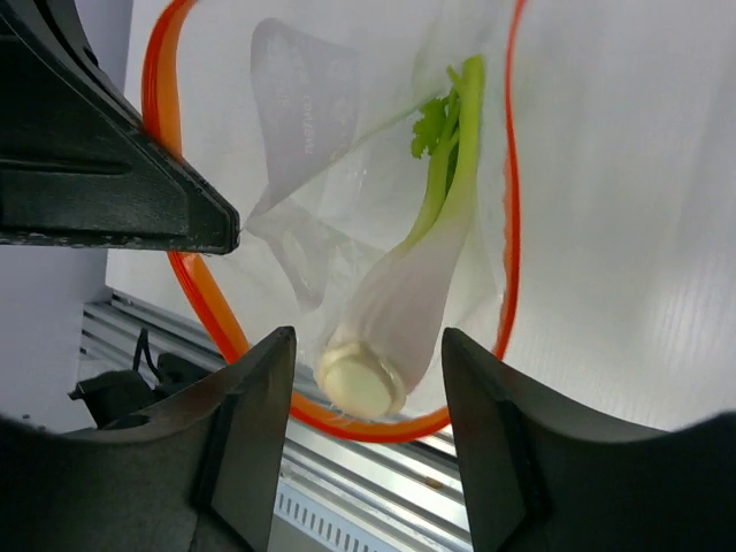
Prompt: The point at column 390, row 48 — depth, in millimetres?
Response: 401 millimetres.

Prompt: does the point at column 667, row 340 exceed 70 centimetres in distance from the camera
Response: No.

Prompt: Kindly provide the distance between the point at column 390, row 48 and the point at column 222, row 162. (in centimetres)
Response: 23.4 centimetres.

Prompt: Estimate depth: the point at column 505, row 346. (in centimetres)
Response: 35.2 centimetres.

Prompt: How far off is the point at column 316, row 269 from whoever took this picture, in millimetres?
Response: 447 millimetres.

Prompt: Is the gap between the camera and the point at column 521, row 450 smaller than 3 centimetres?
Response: No.

